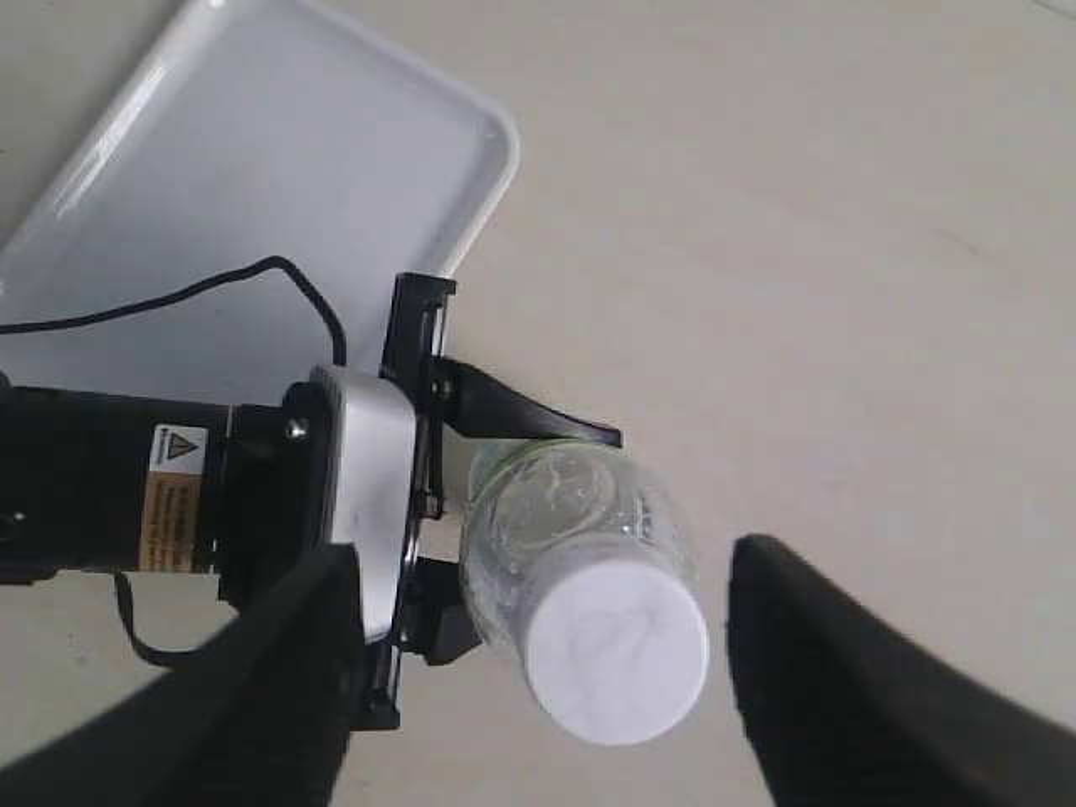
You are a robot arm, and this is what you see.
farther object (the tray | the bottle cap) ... the tray
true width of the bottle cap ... 38 mm
